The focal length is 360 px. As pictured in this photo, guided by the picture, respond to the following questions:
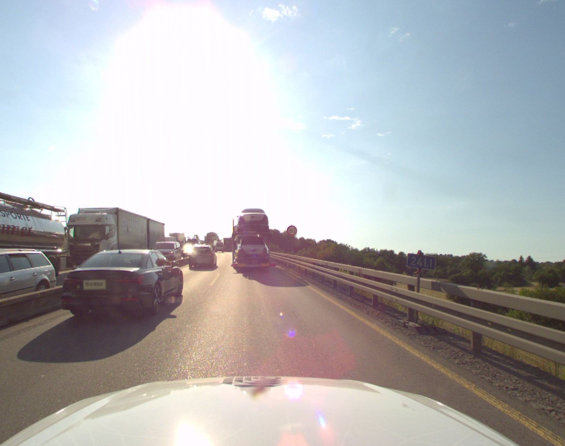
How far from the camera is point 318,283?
46.6ft

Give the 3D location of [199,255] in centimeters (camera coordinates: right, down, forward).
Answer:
(-562, 211, 2330)

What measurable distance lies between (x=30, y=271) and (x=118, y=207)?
14.8 m

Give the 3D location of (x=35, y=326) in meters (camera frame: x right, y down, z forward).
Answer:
(-4.70, 1.94, 6.23)

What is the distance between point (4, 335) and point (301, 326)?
5204 millimetres

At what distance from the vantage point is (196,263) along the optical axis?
23187 millimetres

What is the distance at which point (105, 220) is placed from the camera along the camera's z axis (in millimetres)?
20501

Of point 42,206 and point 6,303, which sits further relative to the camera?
point 42,206

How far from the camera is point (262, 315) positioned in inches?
294

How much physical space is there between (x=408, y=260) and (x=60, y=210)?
15.9m

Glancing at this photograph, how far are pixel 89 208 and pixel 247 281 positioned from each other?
13569 millimetres

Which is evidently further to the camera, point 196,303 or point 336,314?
point 196,303

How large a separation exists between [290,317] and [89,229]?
19231 mm

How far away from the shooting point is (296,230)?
1000 inches

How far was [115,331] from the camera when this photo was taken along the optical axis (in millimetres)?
6047

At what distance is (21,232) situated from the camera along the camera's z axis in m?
12.8

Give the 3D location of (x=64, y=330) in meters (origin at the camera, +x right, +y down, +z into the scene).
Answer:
(-3.96, 1.91, 6.00)

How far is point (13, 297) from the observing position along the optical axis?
6.65 m

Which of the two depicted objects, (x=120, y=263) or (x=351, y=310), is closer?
(x=120, y=263)

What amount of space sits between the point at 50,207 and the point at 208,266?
477 inches

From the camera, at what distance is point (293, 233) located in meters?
25.4

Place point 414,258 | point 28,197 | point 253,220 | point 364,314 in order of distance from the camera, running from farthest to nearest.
1. point 253,220
2. point 28,197
3. point 364,314
4. point 414,258

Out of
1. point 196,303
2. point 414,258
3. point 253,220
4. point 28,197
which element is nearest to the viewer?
point 414,258
